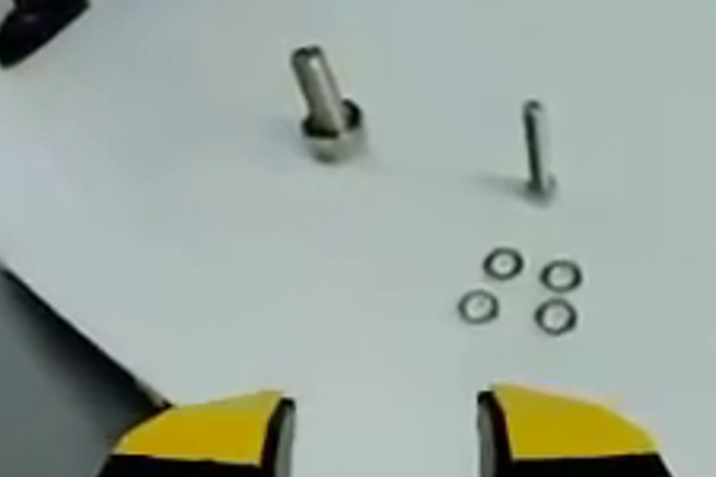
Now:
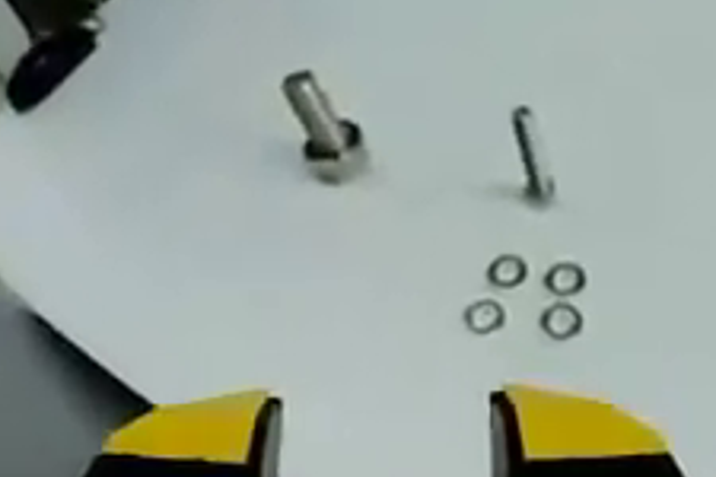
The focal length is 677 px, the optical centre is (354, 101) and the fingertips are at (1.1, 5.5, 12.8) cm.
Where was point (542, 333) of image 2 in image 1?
[536, 328]
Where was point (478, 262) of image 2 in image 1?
[474, 253]
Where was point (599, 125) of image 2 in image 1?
[601, 127]
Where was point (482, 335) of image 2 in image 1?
[475, 326]
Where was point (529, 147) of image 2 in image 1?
[536, 142]
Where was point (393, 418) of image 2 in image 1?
[384, 406]
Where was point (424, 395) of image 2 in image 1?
[417, 387]
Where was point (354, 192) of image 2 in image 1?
[351, 174]
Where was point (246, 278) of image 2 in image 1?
[236, 252]
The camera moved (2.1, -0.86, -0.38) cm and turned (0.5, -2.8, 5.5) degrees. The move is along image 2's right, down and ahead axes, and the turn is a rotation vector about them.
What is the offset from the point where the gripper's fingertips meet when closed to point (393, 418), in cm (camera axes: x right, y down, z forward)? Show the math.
Match in image 1: (384, 406)
Lens distortion: large, but it has little effect on this depth
Without the rotation = (384, 406) rotated by (-0.5, 2.8, -5.5) degrees = (447, 409)
Shift in x = 447 − 393 = 54 px
Pixels from centre = 447 − 354 = 93 px
Depth = (focal length × move right − pixels from centre × move ahead) ÷ shift = (677 × 2.1 − 93 × (-0.38)) ÷ 54 = (1421.7 − (-35.34)) ÷ 54 = 1457.04 ÷ 54 = 27.0 cm
Right of the camera ≈ 1.7 cm
Down from the camera ≈ 13.7 cm
From the fingertips = (right, down, depth) − fingertips = (1.7, 13.7, 27.0) − (1.1, 5.5, 12.8) = (0.6, 8.2, 14.2) cm
Between the fingers? no
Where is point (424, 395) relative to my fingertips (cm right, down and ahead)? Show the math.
Match in image 1: (417, 387)
Lens distortion: large, but it has little effect on this depth
Without the rotation = (417, 387) rotated by (-0.5, 2.8, -5.5) degrees = (479, 387)
Shift in x = 479 − 424 = 55 px
Pixels from centre = 479 − 354 = 125 px
Depth = (focal length × move right − pixels from centre × move ahead) ÷ shift = (677 × 2.1 − 125 × (-0.38)) ÷ 55 = (1421.7 − (-47.5)) ÷ 55 = 1469.2 ÷ 55 = 26.7 cm
Right of the camera ≈ 3.0 cm
Down from the camera ≈ 12.5 cm
From the fingertips = (right, down, depth) − fingertips = (3.0, 12.5, 26.7) − (1.1, 5.5, 12.8) = (1.9, 7.0, 13.9) cm
Between the fingers? no
